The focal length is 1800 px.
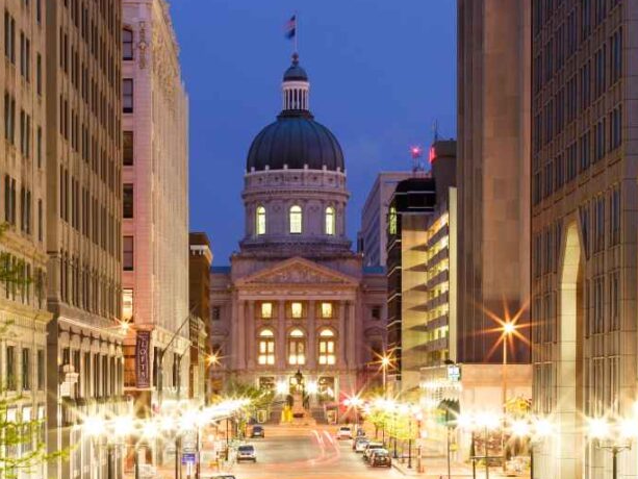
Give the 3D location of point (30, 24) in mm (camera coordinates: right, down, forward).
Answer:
(-11826, -8817, 73480)

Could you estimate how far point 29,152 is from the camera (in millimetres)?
72757

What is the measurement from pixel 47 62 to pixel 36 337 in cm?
1317

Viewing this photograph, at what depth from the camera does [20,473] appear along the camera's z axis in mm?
69198

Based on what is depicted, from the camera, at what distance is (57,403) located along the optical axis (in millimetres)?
77632

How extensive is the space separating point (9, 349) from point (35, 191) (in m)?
9.50

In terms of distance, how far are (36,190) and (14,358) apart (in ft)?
31.0

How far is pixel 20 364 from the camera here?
226 feet

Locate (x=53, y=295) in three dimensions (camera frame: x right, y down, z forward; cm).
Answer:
(-1159, 243, 7829)

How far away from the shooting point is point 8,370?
219 feet

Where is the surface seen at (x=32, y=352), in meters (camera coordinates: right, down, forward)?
(-11.54, 4.55, 72.30)

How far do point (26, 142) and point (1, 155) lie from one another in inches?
253

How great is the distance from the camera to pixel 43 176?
76.6 metres

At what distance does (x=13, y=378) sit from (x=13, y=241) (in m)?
5.31

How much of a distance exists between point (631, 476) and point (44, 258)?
1078 inches

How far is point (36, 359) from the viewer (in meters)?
73.5

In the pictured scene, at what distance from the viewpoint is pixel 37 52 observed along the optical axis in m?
75.4

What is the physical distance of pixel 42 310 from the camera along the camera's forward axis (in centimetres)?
7417
